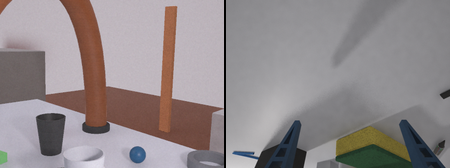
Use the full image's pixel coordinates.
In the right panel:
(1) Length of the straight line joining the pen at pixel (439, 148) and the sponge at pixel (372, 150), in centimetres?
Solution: 12.9 cm.
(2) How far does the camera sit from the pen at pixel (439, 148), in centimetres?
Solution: 19.9 cm.
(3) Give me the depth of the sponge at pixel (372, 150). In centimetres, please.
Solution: 15.3 cm.
